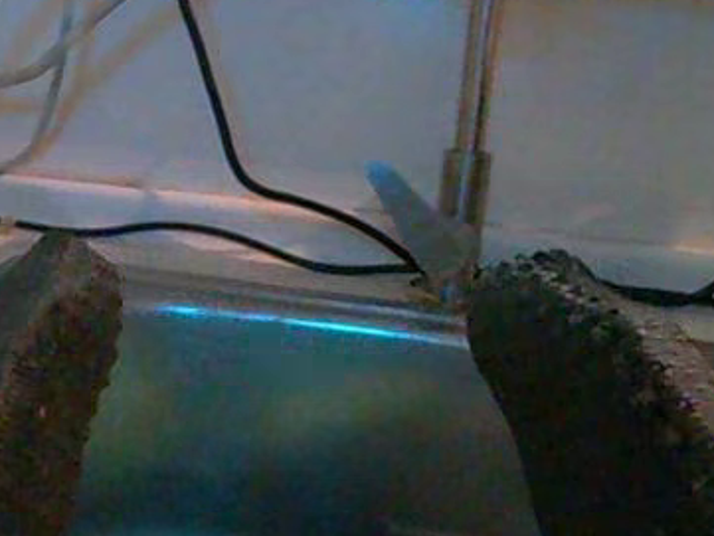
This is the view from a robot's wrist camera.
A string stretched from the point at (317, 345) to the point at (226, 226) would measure 11.9 centimetres.
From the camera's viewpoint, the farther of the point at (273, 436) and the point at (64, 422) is the point at (273, 436).
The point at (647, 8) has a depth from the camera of 46.3 centimetres.
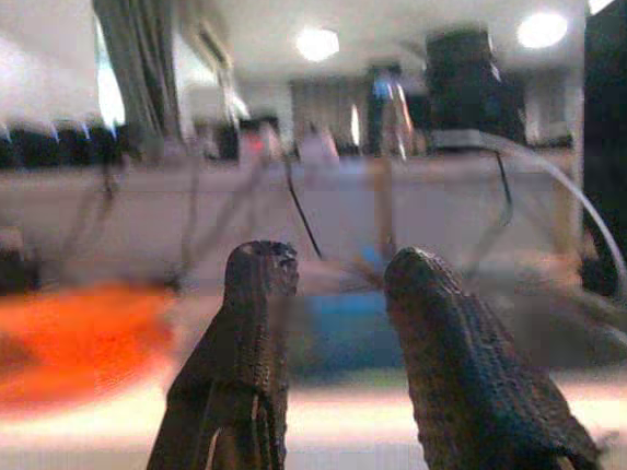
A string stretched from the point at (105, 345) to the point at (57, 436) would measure 13.1 centimetres.
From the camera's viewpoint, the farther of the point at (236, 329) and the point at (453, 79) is the point at (453, 79).
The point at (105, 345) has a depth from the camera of 45.6 centimetres.
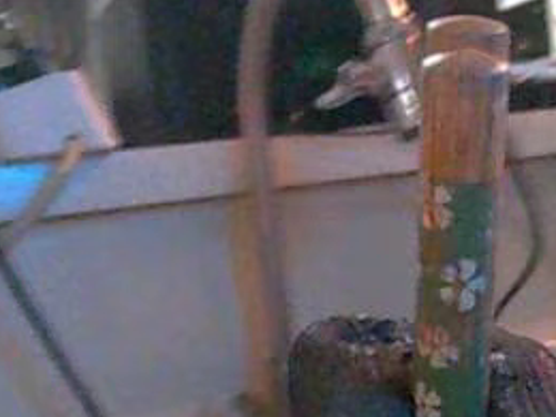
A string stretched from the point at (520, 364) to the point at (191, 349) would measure 51.1 centimetres.
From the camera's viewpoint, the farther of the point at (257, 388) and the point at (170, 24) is the point at (170, 24).
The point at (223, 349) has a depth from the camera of 59.3 centimetres.
